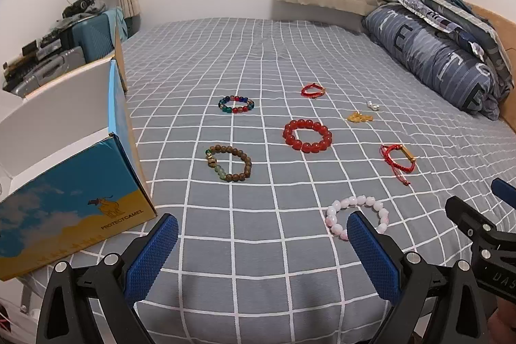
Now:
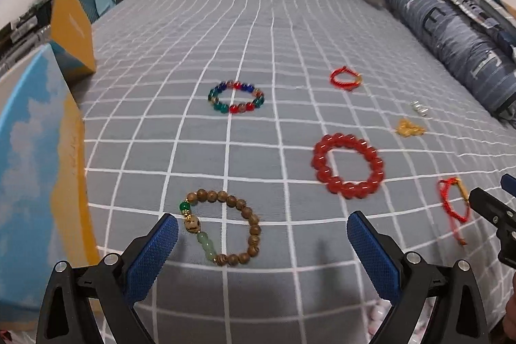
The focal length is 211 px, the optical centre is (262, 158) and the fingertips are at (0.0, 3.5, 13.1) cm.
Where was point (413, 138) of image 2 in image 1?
[362, 123]
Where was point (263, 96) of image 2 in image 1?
[254, 103]
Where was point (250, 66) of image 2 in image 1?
[245, 87]
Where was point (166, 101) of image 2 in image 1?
[190, 108]
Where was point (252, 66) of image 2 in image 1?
[246, 87]
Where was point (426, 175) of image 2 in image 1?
[370, 142]
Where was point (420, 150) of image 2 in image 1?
[366, 129]
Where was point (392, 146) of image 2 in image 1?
[342, 126]
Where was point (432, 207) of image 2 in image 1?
[374, 160]
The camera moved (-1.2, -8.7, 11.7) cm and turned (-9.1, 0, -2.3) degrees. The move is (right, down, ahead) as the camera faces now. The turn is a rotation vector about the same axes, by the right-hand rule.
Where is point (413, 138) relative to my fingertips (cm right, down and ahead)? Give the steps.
In image 1: (362, 123)
Lens distortion: too large to triangulate
Depth by eye ≈ 22.5 cm
Right of the camera ≈ 20.1 cm
Down from the camera ≈ -2.7 cm
Offset = (right, down, depth) - fingertips = (20.1, -2.7, 22.5) - (0.0, 3.5, 13.1) = (20.1, -6.2, 9.4) cm
Between the fingers? no
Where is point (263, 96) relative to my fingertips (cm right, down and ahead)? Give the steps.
In image 1: (254, 103)
Lens distortion: small
With the camera's turn undone = (254, 103) rotated by (9.1, 0, 2.3) degrees = (257, 65)
Disparity in y = 65 - 96 = -31 px
Pixels from centre = 65 - 158 = -93 px
Depth = (focal length * move down - pixels from centre * move ahead) / disparity = (211 * (-8.7) - (-93) * 11.7) / (-31) = (-1835.7 - (-1088.1)) / (-31) = -747.6 / (-31) = 24.1 cm
Right of the camera ≈ 0.2 cm
Down from the camera ≈ -7.4 cm
Offset = (right, down, depth) - fingertips = (0.2, -7.4, 24.1) - (0.0, 3.5, 13.1) = (0.2, -10.9, 11.0) cm
Between the fingers? no
